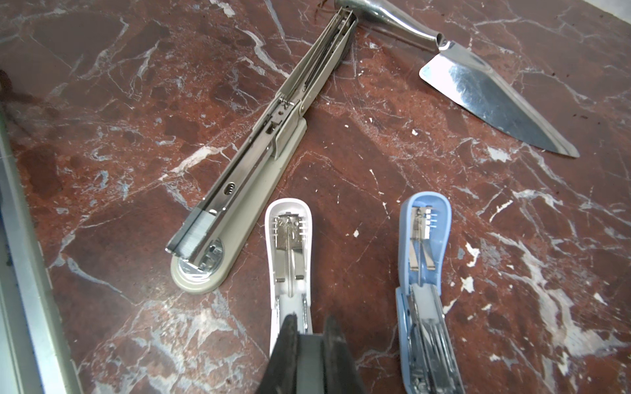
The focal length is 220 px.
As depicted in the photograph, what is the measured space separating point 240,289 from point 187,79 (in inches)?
7.83

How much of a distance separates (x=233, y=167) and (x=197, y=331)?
0.323ft

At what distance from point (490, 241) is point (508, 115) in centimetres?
12.8

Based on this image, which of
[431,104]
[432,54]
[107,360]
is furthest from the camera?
[432,54]

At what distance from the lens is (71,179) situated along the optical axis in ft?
0.560

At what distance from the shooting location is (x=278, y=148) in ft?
0.565

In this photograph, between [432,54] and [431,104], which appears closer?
[431,104]

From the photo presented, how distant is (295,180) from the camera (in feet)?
0.595

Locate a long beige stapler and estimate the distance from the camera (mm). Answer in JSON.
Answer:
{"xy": [259, 163], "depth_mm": 158}

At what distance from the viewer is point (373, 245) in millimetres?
163

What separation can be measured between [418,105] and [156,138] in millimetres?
248

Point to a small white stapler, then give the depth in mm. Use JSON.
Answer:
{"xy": [290, 245], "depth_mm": 138}

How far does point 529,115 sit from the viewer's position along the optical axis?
21.4 cm

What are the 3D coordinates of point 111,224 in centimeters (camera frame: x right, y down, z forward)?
(-14.0, 1.7, 15.8)

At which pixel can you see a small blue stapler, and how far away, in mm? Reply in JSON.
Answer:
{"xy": [425, 239], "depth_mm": 144}

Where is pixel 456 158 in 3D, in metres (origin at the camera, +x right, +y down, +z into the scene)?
(0.135, -0.034, 0.201)

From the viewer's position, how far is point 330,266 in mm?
155

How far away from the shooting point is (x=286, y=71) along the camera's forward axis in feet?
0.772

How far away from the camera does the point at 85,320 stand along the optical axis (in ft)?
0.439
